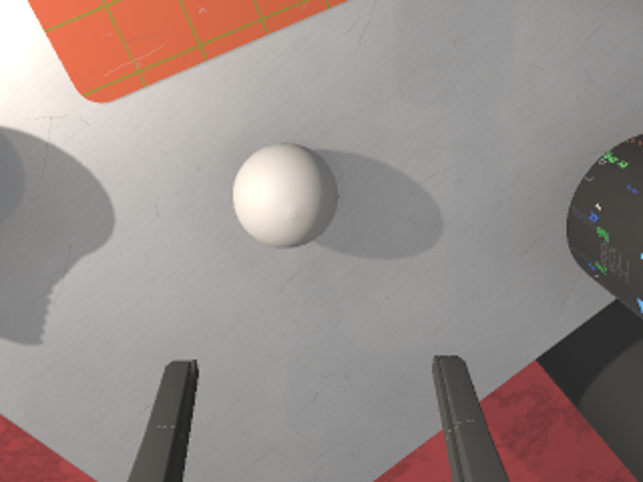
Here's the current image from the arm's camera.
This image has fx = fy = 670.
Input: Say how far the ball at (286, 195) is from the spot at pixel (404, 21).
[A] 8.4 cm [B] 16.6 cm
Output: [A]
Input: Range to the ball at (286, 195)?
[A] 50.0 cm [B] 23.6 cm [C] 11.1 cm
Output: [B]
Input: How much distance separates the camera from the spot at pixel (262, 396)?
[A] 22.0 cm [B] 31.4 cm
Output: [B]
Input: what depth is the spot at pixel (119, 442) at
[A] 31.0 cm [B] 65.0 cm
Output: [A]
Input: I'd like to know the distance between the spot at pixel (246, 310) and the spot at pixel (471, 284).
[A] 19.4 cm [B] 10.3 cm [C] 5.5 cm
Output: [B]
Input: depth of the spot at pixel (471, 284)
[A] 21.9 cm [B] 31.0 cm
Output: [B]
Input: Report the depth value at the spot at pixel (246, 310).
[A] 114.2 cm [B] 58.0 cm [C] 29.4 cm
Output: [C]
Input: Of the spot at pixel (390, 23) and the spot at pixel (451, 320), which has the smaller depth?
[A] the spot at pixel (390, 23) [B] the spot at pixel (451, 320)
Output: [A]
